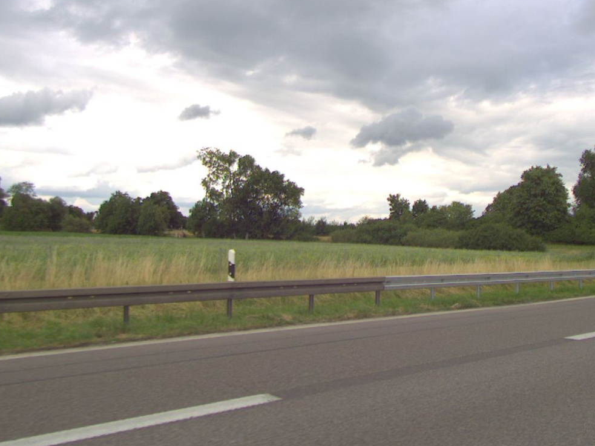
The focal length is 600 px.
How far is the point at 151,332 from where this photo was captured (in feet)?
30.6

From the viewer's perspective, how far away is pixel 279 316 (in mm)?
11306

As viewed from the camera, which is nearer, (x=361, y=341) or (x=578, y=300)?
(x=361, y=341)

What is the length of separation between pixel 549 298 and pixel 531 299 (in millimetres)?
1082

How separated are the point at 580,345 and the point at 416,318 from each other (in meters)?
3.62

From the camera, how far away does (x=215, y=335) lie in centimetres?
940

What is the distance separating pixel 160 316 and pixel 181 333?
6.03 ft

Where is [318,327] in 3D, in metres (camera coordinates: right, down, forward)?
(0.36, 1.76, 10.45)

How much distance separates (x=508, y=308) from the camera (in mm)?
14070

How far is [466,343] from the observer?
8.95 meters

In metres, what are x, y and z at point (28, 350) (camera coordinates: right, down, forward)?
(-3.59, 1.64, 8.03)

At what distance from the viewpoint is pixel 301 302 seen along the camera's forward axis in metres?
14.7

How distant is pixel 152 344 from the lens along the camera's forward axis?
8.63 meters

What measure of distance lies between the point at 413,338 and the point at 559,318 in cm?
453

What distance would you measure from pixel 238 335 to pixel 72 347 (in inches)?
97.8

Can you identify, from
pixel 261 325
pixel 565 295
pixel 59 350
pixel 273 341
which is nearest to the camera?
pixel 59 350

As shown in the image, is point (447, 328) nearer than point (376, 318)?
Yes

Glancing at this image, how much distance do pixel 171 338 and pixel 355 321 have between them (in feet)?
12.6

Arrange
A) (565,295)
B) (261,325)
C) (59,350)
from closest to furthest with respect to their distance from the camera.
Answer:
(59,350) → (261,325) → (565,295)

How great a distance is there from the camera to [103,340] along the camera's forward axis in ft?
28.7

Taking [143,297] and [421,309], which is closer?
[143,297]

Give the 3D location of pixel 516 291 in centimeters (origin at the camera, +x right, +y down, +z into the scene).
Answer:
(678, 203, 1846)

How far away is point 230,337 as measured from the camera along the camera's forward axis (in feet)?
30.4
